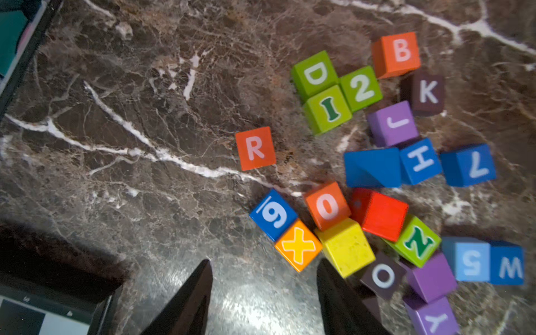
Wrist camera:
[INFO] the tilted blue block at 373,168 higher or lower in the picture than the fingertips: higher
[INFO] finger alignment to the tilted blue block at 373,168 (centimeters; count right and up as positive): [9, 1]
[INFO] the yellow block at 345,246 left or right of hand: right
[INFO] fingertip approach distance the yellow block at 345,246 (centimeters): 4
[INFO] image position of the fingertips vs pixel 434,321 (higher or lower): higher
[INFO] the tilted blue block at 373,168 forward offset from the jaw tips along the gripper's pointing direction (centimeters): 7
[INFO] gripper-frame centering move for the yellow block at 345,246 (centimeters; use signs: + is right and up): [6, -3]
